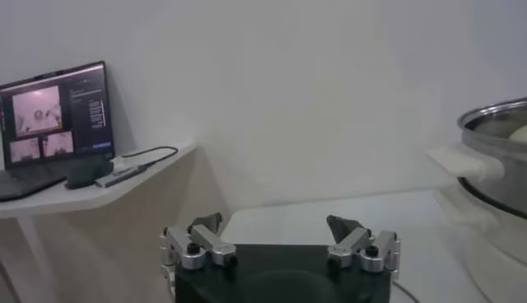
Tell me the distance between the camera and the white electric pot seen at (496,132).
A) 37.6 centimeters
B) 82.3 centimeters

A

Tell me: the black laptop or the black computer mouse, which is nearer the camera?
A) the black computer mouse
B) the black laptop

A

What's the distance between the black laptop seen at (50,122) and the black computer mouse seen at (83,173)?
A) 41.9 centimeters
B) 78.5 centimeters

A

